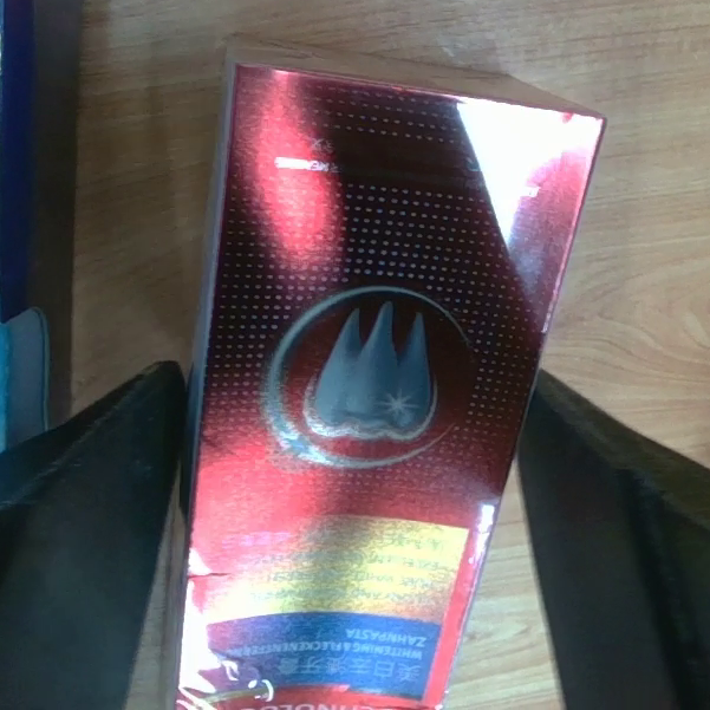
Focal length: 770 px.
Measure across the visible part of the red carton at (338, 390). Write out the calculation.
Actual span ≈ 5.2 cm
Edge pixels: (191, 374), (525, 412)
Span in pixels = √((525 − 191)² + (412 − 374)²) = 336 px
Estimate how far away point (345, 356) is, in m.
0.114
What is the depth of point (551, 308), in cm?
11.5
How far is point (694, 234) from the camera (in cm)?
16.9
